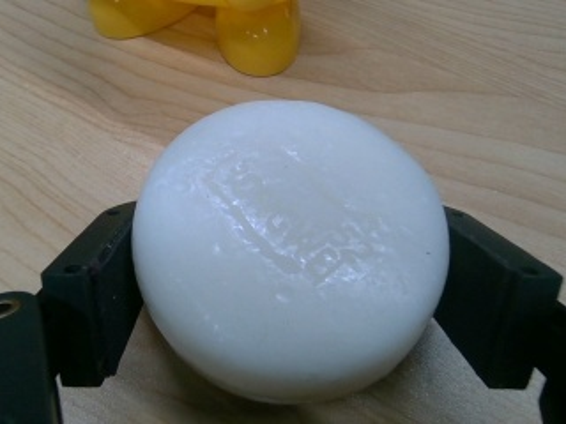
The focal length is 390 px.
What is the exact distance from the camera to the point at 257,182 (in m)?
0.07

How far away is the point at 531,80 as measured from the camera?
0.15m

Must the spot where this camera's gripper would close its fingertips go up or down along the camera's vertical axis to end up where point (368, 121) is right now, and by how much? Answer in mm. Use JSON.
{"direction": "up", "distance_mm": 38}

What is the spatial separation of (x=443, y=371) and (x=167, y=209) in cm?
7.8

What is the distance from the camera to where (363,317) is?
0.07 m

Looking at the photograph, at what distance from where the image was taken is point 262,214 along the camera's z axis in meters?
0.07

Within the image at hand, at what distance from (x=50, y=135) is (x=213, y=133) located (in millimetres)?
81

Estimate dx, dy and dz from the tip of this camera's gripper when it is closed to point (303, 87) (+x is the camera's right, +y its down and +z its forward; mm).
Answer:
(9, -52, 30)

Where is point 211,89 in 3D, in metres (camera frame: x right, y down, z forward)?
(-0.027, -0.045, 0.140)

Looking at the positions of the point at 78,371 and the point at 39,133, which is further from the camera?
the point at 39,133

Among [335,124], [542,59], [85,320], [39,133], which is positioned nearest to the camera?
[85,320]

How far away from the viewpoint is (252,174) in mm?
74

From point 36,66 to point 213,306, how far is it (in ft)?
0.44

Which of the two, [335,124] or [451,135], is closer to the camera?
[335,124]

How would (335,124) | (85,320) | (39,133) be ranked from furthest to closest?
(39,133)
(335,124)
(85,320)

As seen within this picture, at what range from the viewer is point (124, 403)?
0.294 ft

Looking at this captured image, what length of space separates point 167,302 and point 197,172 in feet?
0.08

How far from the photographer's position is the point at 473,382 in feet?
0.32

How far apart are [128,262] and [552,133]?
0.14 metres

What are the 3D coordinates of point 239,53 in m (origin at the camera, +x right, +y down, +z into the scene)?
(-0.016, -0.058, 0.139)

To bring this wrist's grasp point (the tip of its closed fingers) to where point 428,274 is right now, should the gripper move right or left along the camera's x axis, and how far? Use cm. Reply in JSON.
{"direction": "right", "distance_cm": 2.8}

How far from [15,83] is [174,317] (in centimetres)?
12.7

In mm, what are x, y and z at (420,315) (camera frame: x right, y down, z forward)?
(24, 18, 69)

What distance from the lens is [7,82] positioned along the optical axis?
13.6cm

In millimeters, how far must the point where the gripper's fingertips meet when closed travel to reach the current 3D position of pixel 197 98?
61

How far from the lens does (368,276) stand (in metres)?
0.07

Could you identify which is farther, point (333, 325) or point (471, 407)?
point (471, 407)
